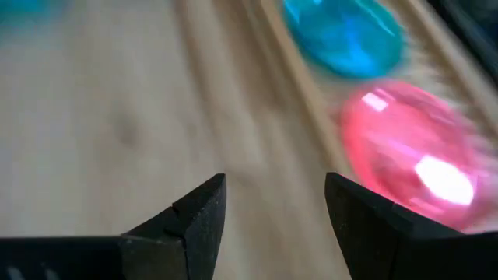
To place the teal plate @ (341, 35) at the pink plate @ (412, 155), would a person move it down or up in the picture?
down
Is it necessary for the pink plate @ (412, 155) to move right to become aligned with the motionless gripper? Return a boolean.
false
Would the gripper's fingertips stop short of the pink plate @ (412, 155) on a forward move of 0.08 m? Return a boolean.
true
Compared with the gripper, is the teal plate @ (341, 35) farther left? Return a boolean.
false
